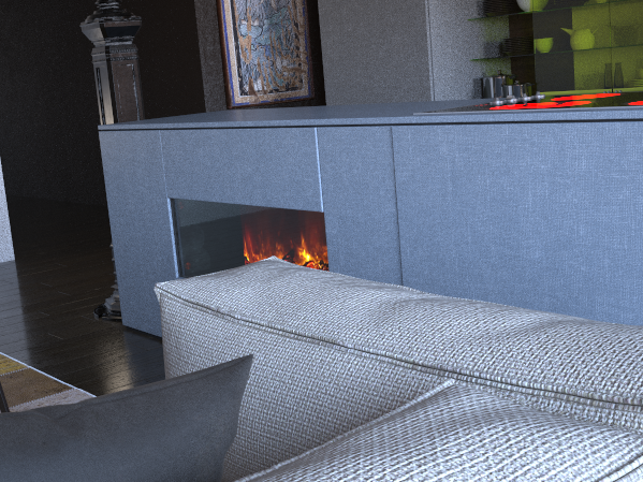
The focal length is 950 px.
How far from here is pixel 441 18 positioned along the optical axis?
549 centimetres

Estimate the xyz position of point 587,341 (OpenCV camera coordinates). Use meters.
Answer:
(0.29, 0.11, 1.06)

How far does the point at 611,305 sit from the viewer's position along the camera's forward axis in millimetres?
2077

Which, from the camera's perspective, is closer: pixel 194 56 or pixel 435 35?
pixel 435 35

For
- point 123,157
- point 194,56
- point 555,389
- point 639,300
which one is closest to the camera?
point 555,389

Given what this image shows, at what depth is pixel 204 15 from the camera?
21.3 feet

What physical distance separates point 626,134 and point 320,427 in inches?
42.8

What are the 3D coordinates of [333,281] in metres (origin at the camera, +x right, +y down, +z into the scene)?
(0.02, 0.06, 1.47)

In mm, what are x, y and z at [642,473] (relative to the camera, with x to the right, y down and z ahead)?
(265, 193, 804)

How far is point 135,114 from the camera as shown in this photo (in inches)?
161

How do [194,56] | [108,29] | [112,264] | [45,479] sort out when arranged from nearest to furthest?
[45,479] < [108,29] < [112,264] < [194,56]

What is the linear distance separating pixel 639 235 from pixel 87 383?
196 centimetres

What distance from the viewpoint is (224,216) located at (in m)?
3.21

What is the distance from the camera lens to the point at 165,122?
3.41 m

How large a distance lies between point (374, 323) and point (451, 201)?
116 centimetres

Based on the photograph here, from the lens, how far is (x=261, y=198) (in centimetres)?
299

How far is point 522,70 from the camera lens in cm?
585

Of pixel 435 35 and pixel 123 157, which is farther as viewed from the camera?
pixel 435 35

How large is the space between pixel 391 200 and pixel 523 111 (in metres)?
0.46

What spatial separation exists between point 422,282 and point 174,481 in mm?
1692

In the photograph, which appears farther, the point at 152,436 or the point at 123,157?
the point at 123,157

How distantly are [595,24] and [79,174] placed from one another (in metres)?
4.87

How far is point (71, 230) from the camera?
22.3 ft
